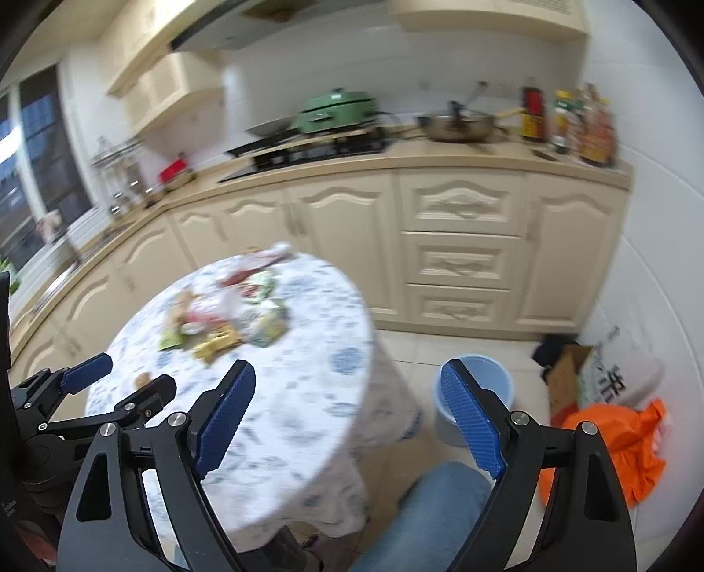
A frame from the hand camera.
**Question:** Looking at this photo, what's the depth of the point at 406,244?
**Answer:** 87.5cm

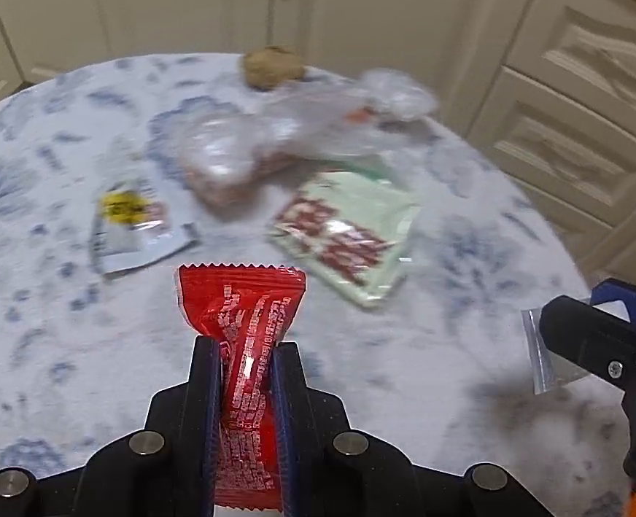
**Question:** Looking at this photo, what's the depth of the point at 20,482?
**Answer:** 5.9cm

